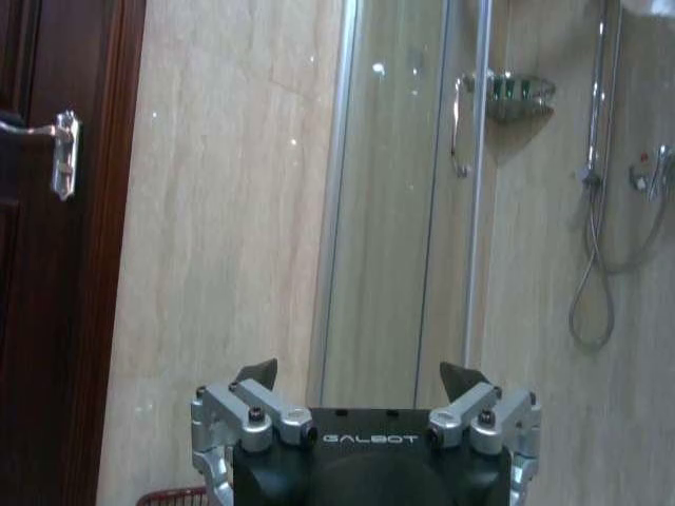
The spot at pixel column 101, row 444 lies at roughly 72.1cm from the camera.
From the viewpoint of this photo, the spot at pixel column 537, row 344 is 127.3cm away.
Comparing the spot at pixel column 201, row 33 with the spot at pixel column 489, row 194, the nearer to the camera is the spot at pixel column 201, row 33.
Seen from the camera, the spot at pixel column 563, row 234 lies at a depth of 124.2cm.
